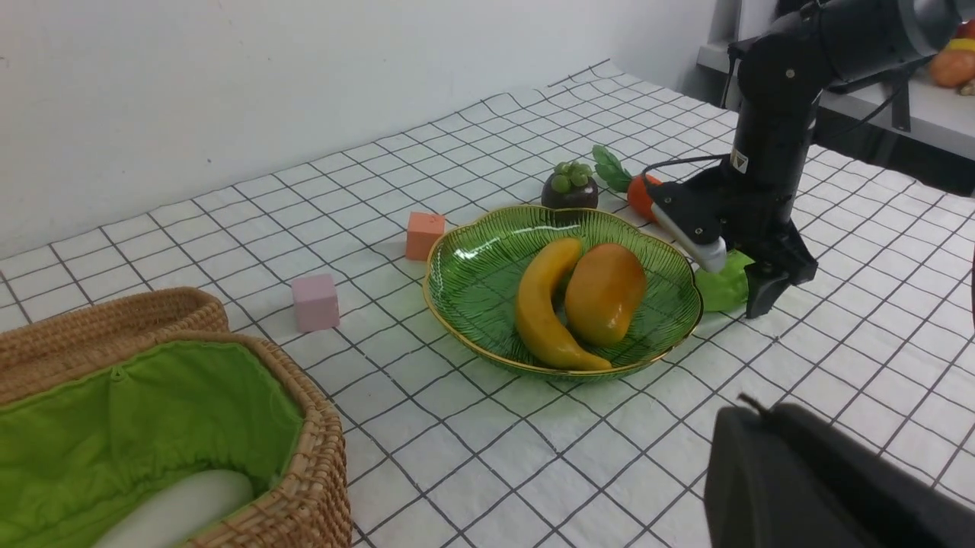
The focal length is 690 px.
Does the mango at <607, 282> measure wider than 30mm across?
Yes.

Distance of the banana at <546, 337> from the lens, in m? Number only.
0.564

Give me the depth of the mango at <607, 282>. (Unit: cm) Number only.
58.2

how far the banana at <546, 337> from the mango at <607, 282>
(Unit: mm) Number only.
72

